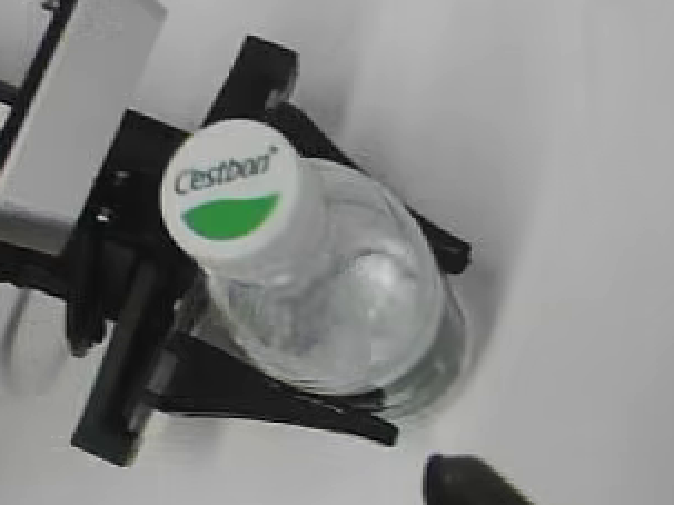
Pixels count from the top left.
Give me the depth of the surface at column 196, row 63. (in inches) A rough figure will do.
Estimated at 17 in.
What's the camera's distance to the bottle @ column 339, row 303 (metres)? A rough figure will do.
It's about 0.26 m away.
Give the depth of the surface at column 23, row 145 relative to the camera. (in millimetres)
The surface at column 23, row 145 sits about 257 mm away.
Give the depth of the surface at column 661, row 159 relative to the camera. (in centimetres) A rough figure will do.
Maybe 38 cm.
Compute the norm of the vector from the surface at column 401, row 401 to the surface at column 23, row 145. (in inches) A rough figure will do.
Best guess: 5 in.
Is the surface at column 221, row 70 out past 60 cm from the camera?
no
